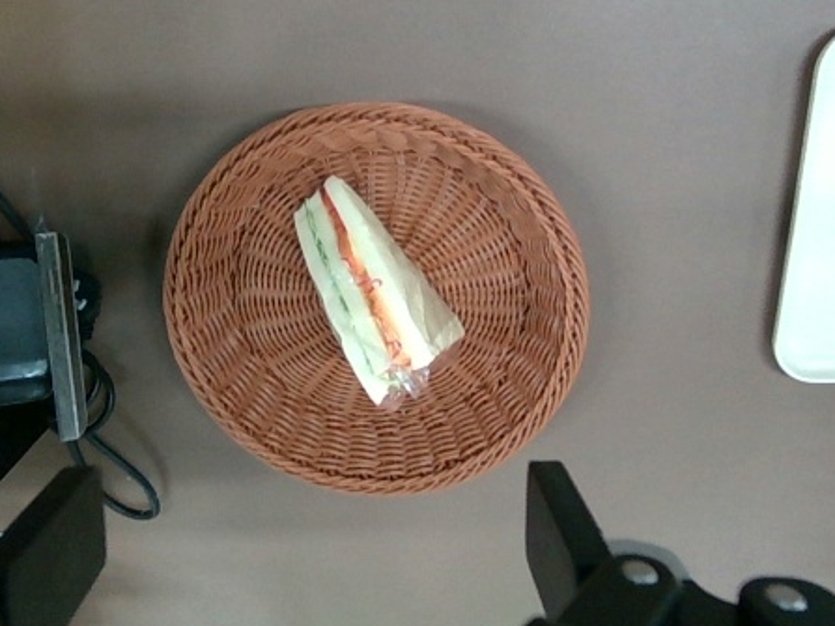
depth from camera for the round reddish-brown wicker basket
Measure in cm.
54.8
Confirm or deny: the round reddish-brown wicker basket is wider than 10 cm. Return a boolean.
True
Compute the depth of the sandwich in camera coordinates. Measure in cm.
45.0
